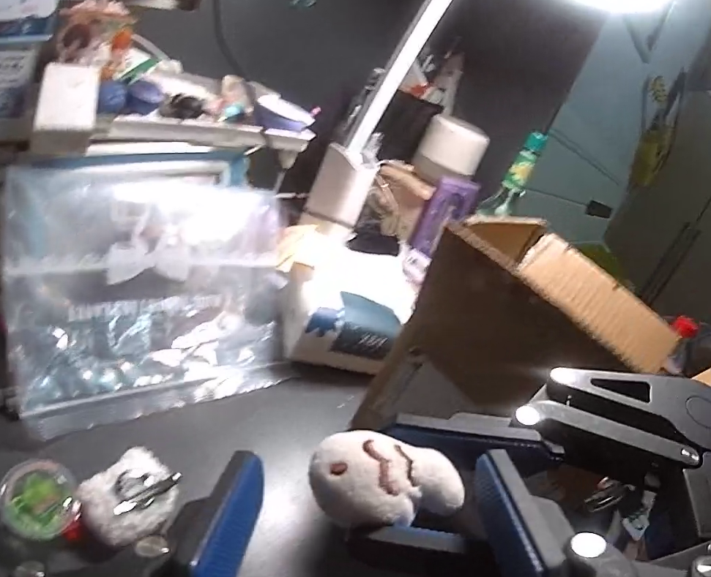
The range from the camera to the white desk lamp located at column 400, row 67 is 43.7 cm.
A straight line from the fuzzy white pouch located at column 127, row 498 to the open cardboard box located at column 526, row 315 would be 22.4 cm long.
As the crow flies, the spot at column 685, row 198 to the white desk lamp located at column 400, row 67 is 253.7 cm.
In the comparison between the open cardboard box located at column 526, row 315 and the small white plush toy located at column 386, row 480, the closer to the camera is the small white plush toy.
